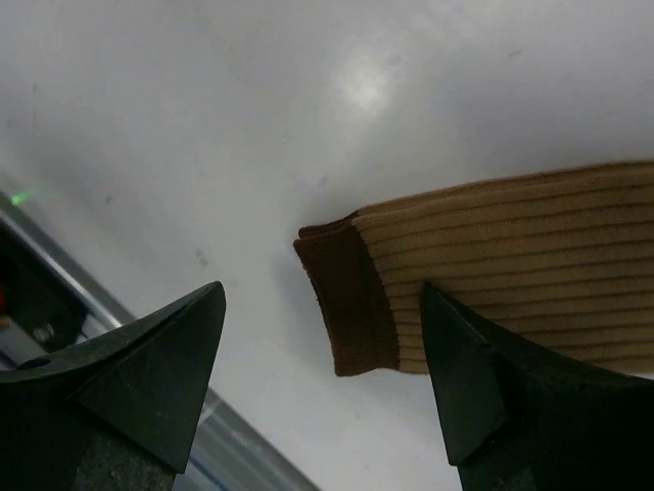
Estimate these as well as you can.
From the camera's point of view, which is nearer: the darker brown cuff seen at (x=353, y=297) or the tan-brown sock seen at (x=511, y=266)? -> tan-brown sock
For point (x=323, y=318) and point (x=558, y=378), how much farther from the camera is the first (cm)? Roughly is fine. -> 11
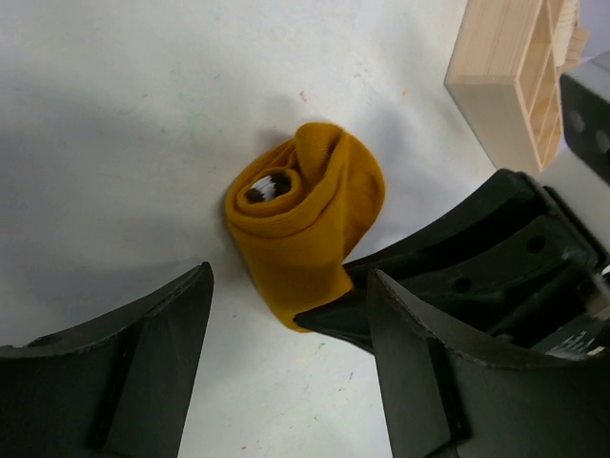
From the camera's point of view, which is nearer: the mustard-orange sock seen at (x=307, y=218) or point (x=410, y=262)? -> mustard-orange sock seen at (x=307, y=218)
For point (x=462, y=182) and point (x=254, y=20), how much farther from the camera is the first (cm)? Roughly is fine. -> 25
